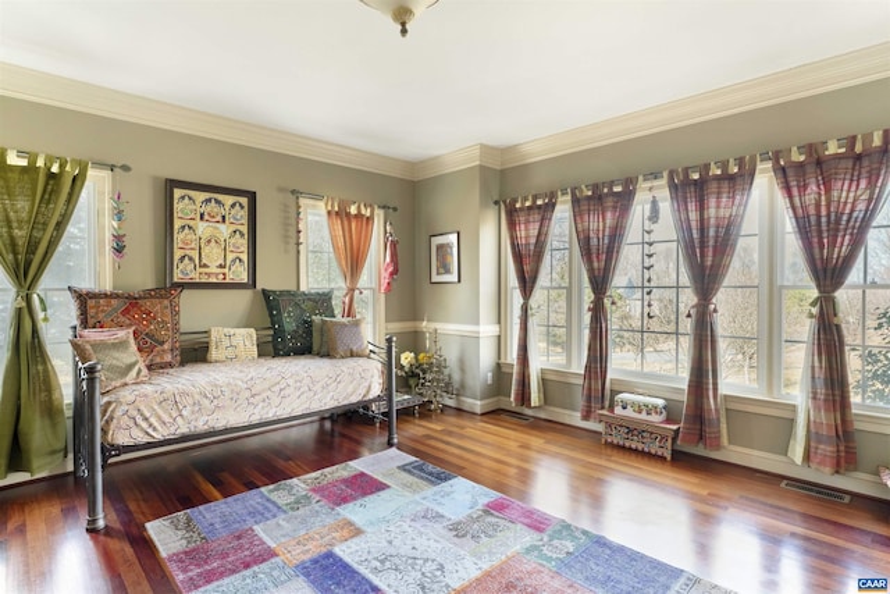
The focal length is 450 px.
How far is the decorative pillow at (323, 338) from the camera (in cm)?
408.6
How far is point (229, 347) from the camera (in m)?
3.707
